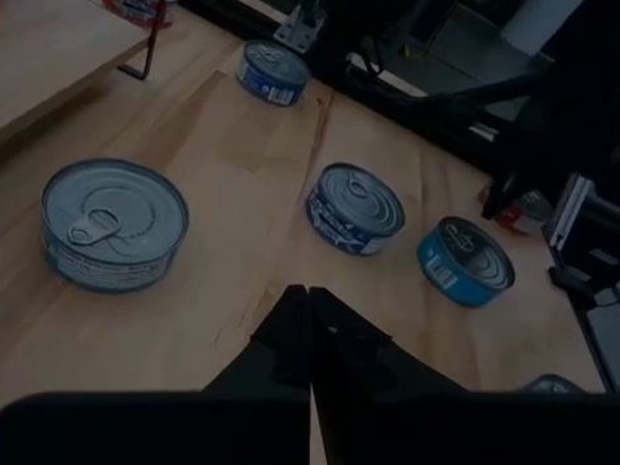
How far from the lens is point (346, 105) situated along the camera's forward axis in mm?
572

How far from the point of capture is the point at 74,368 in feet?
0.665

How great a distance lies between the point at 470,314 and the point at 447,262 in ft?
0.179

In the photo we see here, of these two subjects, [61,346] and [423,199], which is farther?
[423,199]

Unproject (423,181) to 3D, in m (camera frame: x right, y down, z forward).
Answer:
(0.137, -0.062, 0.526)

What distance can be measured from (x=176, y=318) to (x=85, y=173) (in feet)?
0.349

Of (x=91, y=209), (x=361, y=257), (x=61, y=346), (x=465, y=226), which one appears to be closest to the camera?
(x=61, y=346)

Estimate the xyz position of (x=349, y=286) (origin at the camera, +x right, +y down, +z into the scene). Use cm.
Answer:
(3.1, 4.3, 34.1)

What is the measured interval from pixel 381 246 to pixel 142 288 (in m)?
0.205

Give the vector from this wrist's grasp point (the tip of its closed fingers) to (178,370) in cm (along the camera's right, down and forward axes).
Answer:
(-7.5, 5.7, 11.9)

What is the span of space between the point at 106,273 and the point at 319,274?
0.164 metres

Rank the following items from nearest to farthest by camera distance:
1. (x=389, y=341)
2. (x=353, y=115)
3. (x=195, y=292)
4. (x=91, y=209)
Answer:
(x=389, y=341) < (x=91, y=209) < (x=195, y=292) < (x=353, y=115)

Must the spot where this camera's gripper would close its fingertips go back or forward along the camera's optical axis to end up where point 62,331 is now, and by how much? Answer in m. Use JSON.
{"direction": "forward", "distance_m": 0.102}

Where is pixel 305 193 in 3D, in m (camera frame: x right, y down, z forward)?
(-0.005, -0.037, 0.397)

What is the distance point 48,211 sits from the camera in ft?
0.722

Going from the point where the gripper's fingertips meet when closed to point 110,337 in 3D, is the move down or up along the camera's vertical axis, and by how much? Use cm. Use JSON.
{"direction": "down", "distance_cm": 3.8}

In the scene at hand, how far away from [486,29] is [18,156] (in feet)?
20.331

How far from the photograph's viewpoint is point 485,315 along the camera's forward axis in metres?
0.401

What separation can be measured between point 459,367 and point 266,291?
0.166 meters

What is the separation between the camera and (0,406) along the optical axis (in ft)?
0.583

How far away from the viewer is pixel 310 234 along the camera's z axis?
0.360 metres

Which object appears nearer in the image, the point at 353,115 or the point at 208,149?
the point at 208,149

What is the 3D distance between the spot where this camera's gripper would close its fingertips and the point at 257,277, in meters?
0.196

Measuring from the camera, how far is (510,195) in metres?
0.431

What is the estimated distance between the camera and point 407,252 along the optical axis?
40.9cm

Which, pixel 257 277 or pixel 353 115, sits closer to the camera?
pixel 257 277

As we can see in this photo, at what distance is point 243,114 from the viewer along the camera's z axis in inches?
17.30
